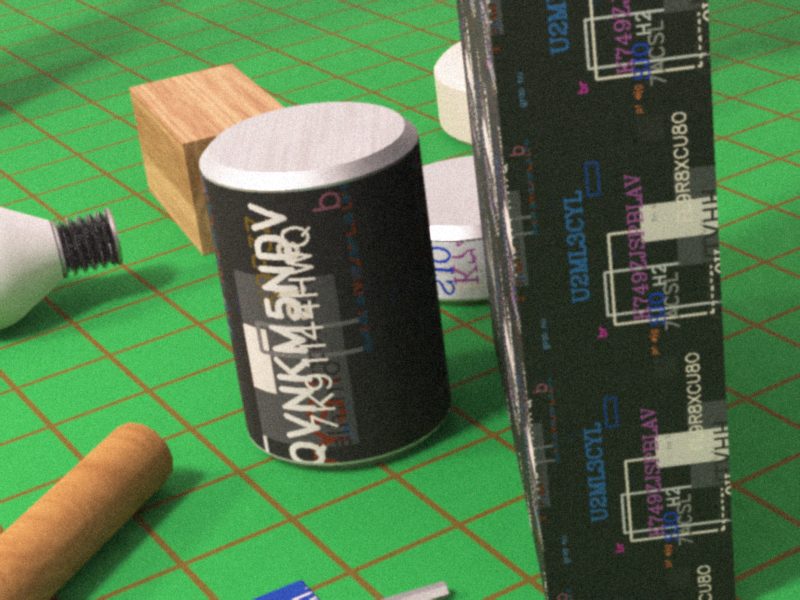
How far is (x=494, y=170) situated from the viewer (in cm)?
49.3

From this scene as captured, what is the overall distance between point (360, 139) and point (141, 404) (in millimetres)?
153

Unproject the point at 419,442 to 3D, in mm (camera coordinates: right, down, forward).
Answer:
(7, 49, 602)

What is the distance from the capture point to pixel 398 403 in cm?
58.9

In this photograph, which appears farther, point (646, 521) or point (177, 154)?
point (177, 154)

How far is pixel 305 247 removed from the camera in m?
0.558

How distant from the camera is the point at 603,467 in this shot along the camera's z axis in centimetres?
47.9

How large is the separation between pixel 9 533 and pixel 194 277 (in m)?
0.241

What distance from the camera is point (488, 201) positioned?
557mm

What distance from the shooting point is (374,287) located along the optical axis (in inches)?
22.39

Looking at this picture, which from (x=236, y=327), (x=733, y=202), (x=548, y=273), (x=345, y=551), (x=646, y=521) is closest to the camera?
(x=548, y=273)

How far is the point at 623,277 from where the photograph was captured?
1.492 ft

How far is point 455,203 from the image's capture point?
2.327ft

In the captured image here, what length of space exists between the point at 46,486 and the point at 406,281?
0.150 meters

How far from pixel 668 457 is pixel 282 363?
15.4 cm

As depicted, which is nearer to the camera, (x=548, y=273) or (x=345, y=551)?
(x=548, y=273)

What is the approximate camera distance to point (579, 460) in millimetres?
478

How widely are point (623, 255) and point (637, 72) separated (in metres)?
0.050

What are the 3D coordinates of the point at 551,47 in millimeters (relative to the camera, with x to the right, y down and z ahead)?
(37, -62, 427)

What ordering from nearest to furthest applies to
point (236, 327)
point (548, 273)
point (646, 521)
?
point (548, 273) < point (646, 521) < point (236, 327)

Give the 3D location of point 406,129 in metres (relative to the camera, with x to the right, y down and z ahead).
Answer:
(0.002, -0.057, 0.577)

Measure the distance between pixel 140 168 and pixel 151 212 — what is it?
6.5 cm
